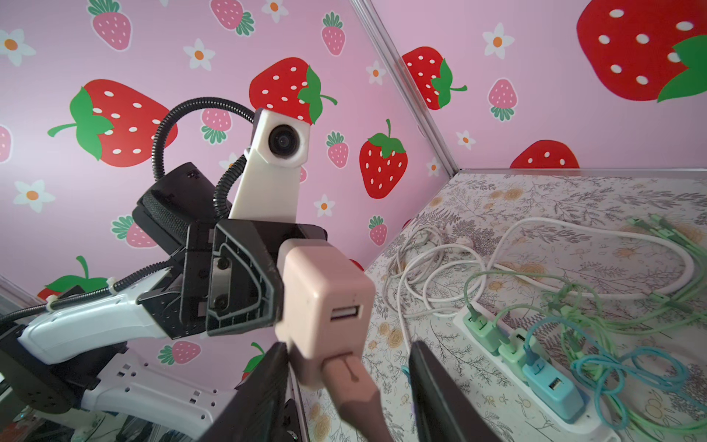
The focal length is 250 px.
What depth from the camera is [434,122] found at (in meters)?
0.78

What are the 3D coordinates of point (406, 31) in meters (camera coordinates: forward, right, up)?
(0.640, 0.149, 0.448)

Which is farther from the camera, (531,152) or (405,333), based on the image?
(531,152)

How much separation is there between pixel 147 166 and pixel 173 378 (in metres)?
0.45

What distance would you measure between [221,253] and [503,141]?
0.71m

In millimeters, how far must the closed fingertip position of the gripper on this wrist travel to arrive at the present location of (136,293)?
248

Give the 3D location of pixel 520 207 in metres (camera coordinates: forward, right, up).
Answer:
(0.532, 0.369, 0.019)

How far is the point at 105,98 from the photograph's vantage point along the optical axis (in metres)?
0.53

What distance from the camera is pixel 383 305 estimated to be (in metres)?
0.58

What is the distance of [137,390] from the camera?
0.32 m

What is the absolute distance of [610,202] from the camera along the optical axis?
41.9cm

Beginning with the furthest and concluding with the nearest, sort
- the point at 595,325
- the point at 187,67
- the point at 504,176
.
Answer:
the point at 504,176 → the point at 187,67 → the point at 595,325

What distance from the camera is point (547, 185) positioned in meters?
0.53

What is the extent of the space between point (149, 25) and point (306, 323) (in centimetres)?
74.4

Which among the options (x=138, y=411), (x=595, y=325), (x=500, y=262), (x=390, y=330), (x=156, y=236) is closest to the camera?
(x=156, y=236)

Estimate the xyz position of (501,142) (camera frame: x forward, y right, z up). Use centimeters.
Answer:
(64.4, 39.7, 18.0)

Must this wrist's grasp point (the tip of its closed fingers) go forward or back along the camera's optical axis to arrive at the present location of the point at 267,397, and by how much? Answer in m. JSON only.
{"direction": "back", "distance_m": 0.019}

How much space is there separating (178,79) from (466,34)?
650 mm

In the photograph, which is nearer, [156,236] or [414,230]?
[156,236]

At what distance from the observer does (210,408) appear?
0.35 m

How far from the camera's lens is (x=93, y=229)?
560 millimetres

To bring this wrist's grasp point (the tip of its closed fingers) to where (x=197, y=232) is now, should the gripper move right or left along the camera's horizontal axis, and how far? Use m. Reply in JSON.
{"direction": "left", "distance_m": 0.113}

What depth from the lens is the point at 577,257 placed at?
390 millimetres

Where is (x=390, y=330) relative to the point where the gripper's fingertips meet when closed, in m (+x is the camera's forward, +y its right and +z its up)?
(0.424, 0.086, -0.171)

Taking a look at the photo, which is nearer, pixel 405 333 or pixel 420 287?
pixel 405 333

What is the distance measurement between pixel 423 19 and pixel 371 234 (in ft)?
1.78

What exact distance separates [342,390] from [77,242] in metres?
0.77
